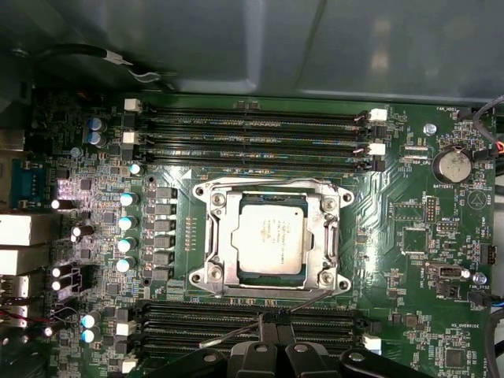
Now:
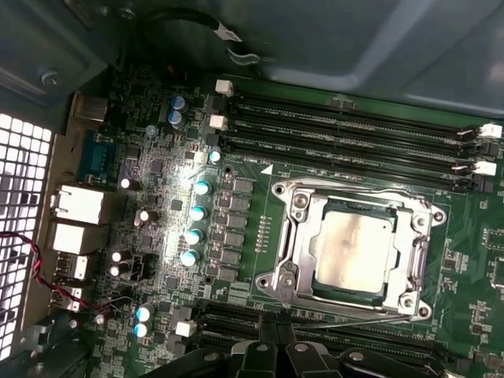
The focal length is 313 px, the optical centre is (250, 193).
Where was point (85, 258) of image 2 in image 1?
[26, 278]
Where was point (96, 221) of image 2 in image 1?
[27, 243]
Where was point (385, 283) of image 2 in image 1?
[304, 264]
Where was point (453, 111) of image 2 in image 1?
[349, 99]
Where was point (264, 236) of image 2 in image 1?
[191, 235]
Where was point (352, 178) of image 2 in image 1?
[265, 172]
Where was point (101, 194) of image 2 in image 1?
[29, 217]
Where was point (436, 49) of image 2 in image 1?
[297, 52]
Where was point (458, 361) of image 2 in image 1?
[371, 324]
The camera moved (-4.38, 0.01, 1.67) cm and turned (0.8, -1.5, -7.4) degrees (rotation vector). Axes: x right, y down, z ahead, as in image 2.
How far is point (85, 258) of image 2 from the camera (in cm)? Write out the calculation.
Match in image 1: (26, 278)
Lens distortion: small
Corrected for the turn = (26, 278) rotated by (-0.8, 1.5, 7.4) degrees = (28, 252)
Disparity in x = 28 - 85 = -57 px
Pixels from centre = 28 - 250 = -222 px
Depth = (focal length * move right - pixels from centre * move ahead) / disparity = (313 * (-4.38) - (-222) * 1.67) / (-57) = (-1370.94 - (-370.74)) / (-57) = -1000.2 / (-57) = 17.5 cm
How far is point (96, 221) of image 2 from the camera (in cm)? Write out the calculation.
Match in image 1: (27, 243)
Lens distortion: small
Corrected for the turn = (27, 243) rotated by (-0.8, 1.5, 7.4) degrees = (34, 218)
Disparity in x = 34 - 96 = -62 px
Pixels from centre = 34 - 250 = -216 px
Depth = (focal length * move right - pixels from centre * move ahead) / disparity = (313 * (-4.38) - (-216) * 1.67) / (-62) = (-1370.94 - (-360.72)) / (-62) = -1010.22 / (-62) = 16.3 cm
